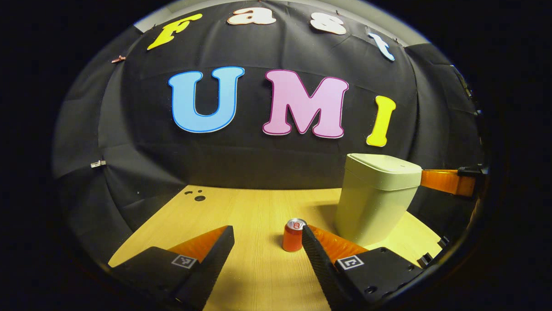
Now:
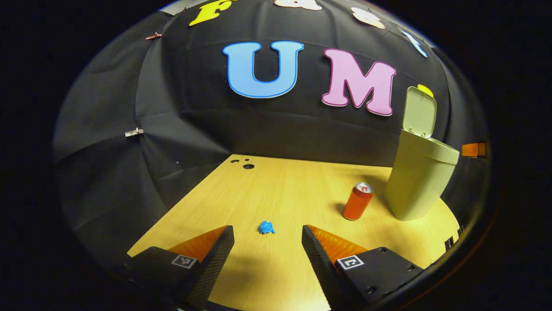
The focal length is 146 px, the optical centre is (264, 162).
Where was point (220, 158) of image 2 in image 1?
[175, 189]
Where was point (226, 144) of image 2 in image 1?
[179, 176]
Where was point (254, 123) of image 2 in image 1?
[200, 156]
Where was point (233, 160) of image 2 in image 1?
[187, 192]
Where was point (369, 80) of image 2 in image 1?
[315, 101]
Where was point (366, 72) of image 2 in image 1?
[312, 92]
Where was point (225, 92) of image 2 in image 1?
[172, 125]
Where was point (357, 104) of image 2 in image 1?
[302, 130]
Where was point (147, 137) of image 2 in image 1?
[110, 168]
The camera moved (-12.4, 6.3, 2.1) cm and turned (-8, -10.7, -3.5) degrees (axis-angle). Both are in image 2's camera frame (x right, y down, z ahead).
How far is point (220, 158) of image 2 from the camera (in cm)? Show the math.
Match in image 1: (175, 189)
Lens distortion: too large to triangulate
Estimated depth ≈ 76.9 cm
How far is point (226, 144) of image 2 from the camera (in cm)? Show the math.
Match in image 1: (179, 176)
Lens distortion: too large to triangulate
Estimated depth ≈ 72.8 cm
